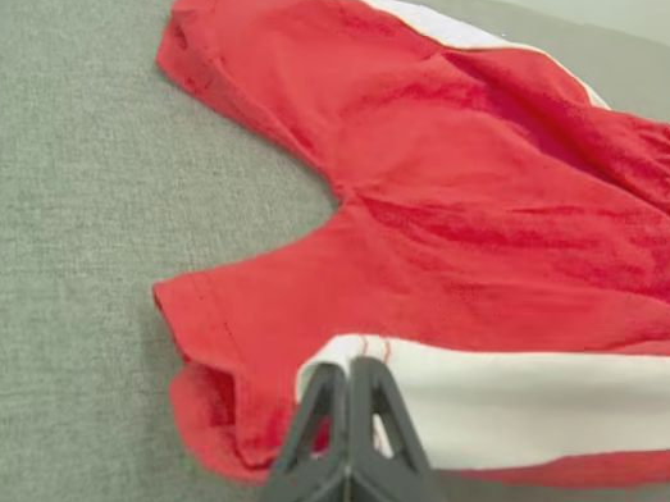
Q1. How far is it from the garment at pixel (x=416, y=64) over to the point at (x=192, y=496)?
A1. 24.1 cm

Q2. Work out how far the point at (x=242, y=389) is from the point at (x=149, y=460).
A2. 3.2 cm

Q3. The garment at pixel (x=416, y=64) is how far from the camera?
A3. 32.7 cm

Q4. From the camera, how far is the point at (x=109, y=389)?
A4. 17.9 cm

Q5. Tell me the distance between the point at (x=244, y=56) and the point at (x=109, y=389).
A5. 17.1 cm

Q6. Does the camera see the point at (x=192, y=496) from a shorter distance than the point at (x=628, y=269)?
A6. Yes

